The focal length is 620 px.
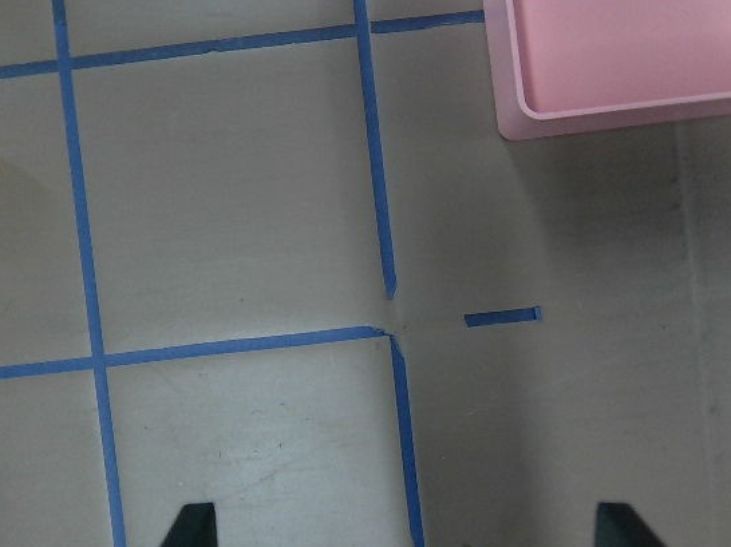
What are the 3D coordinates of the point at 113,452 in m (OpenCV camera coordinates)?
(-0.205, 0.146, 0.500)

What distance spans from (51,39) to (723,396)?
24.05 inches

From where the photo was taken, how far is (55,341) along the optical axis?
50.1cm

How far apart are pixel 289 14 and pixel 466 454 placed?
0.38m

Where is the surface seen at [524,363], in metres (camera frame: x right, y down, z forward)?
(0.127, 0.072, 0.496)

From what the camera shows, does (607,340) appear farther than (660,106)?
Yes

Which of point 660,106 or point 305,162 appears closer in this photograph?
point 660,106

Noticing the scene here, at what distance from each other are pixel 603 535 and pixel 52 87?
519 millimetres

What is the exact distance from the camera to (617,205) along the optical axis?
0.50 m

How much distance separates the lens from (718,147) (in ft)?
1.62

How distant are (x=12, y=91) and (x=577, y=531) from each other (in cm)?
57.8

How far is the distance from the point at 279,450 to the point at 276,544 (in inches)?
3.05

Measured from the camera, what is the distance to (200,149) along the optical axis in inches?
19.73

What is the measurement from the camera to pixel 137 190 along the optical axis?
19.75 inches

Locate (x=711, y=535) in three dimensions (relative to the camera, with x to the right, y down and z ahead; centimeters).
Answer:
(27.8, 21.1, 49.3)

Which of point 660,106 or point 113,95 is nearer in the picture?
point 660,106

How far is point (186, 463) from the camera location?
49.9 cm

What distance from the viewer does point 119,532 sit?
499 mm

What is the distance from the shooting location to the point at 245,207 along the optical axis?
50.0cm

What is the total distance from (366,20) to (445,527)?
412mm

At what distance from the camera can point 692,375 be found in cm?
49.4
